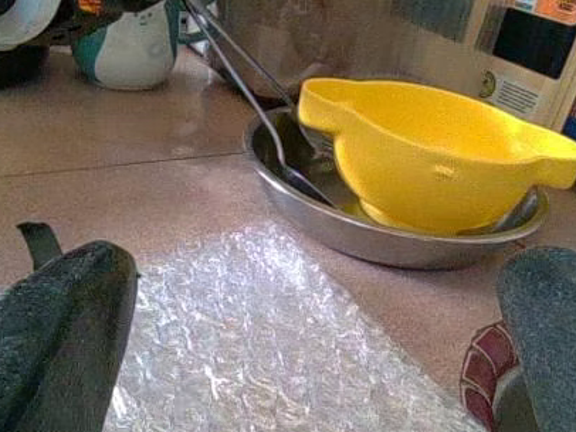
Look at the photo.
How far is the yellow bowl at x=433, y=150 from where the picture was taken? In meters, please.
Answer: around 0.243 m
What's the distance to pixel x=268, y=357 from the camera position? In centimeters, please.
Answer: around 18.1 cm
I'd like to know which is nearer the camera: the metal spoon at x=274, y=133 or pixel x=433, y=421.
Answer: pixel x=433, y=421
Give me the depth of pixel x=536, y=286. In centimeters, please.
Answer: around 8.8 cm
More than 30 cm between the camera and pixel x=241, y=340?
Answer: no
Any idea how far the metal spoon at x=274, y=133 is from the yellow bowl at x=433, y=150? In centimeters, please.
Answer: around 9.7 cm
